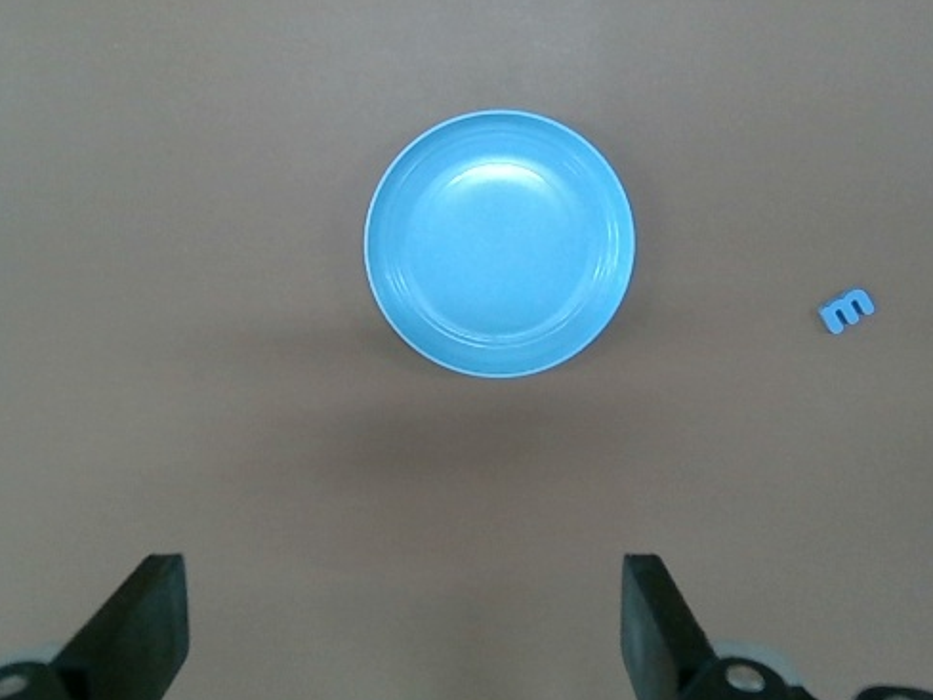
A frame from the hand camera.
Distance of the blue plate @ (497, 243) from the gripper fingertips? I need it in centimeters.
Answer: I'd put it at 40.8cm.
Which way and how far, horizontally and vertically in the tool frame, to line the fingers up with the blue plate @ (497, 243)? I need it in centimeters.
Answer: Move 4.3cm to the right and 6.3cm up.
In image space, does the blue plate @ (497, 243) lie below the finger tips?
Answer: No.
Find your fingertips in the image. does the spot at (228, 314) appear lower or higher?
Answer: In the image, the spot at (228, 314) appears higher than the fingertips.
